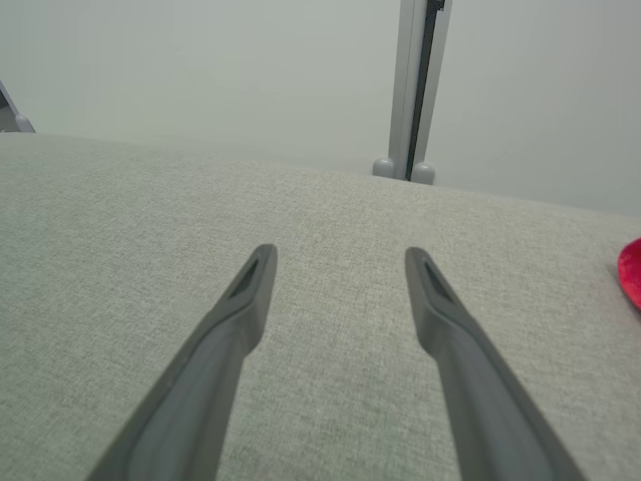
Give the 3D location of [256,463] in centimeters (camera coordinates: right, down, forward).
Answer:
(-2.4, 8.5, 12.5)

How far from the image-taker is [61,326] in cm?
17.8

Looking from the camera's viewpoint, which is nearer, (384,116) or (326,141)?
(384,116)

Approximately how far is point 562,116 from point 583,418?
0.47m

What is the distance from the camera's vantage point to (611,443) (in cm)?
12.0

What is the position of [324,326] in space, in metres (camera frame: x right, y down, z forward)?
(0.002, 0.044, 0.170)

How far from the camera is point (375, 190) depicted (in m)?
0.28

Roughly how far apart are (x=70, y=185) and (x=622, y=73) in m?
0.65

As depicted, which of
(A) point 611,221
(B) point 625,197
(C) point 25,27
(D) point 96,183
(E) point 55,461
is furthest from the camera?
(C) point 25,27

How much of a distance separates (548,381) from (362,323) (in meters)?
0.09

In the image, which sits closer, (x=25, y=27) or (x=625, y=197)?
(x=625, y=197)

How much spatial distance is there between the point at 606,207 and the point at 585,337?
47.1 cm

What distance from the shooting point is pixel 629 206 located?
46.8 centimetres

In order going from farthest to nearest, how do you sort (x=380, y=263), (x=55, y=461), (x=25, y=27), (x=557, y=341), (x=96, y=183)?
(x=25, y=27) > (x=96, y=183) > (x=380, y=263) > (x=557, y=341) > (x=55, y=461)

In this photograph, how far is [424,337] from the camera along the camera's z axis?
8.5 cm

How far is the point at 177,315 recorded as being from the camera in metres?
0.18

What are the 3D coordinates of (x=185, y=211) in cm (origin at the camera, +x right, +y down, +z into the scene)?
(-10.5, -2.3, 26.0)

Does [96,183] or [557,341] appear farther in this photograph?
[96,183]

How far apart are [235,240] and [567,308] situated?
20.9 centimetres

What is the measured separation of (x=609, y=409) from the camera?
0.423 feet

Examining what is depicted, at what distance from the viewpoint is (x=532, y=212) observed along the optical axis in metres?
0.26

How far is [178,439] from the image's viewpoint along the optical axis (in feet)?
0.18
